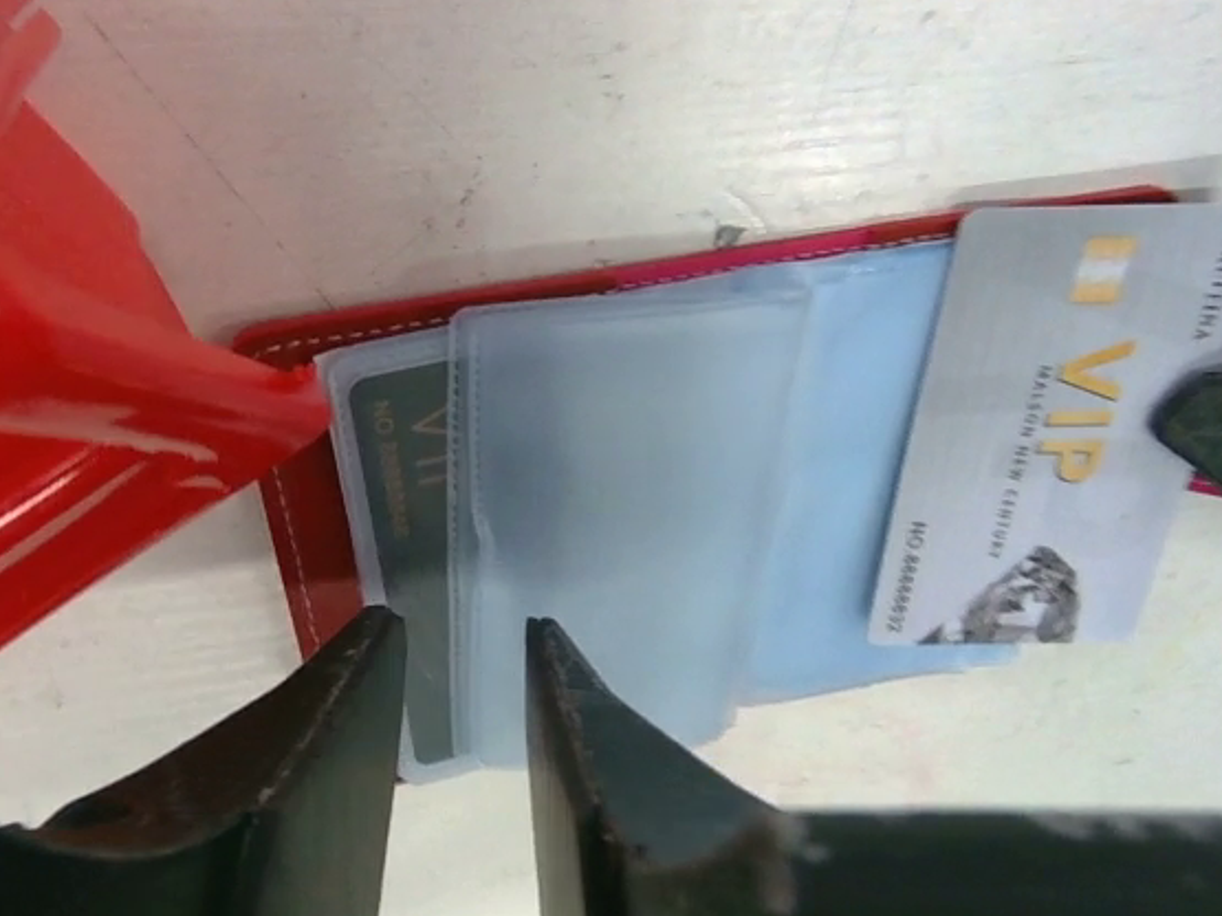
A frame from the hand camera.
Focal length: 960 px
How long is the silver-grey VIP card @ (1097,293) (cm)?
8.6 cm
